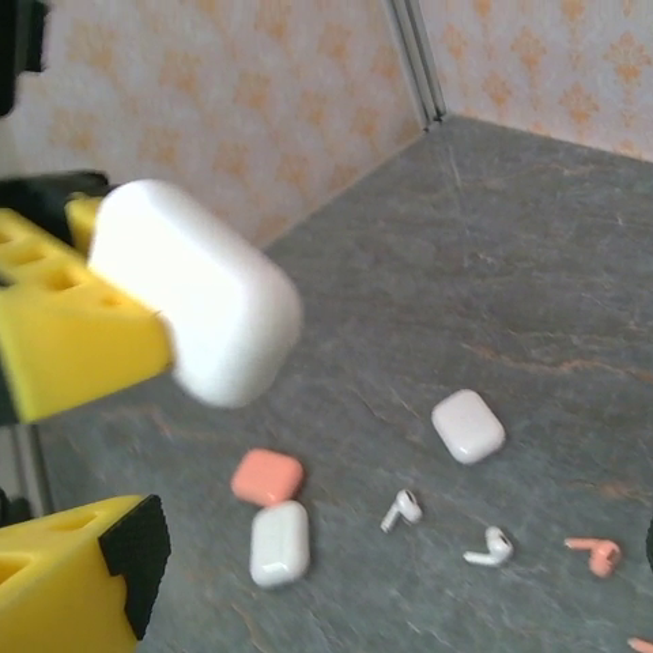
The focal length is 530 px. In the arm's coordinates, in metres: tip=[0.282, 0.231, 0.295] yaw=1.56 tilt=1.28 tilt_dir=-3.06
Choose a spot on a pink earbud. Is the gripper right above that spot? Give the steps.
Pink earbud: at (593, 555)
Where the gripper would land: below the image
Gap right in the image ≈ 0.037 m
Gap up in the image ≈ 0.095 m
Image right, in the arm's axes = (cos(yaw), sin(yaw)) = (cos(1.56), sin(1.56)) = (0.011, 1.000)
Image up, in the arm's axes = (-sin(yaw), cos(yaw)) = (-1.000, 0.011)
Move = gap right × image right + gap up × image up = 0.037 × (0.011, 1.000) + 0.095 × (-1.000, 0.011) = (-0.095, 0.038) m
Goal = tip + move = (0.282, 0.231) + (-0.095, 0.038) = (0.187, 0.269) m
Distance to move = √((-0.095)² + 0.038²) = 0.102 m
Lined up (within 0.02 m)? 0.102 ≥ 0.02, so no
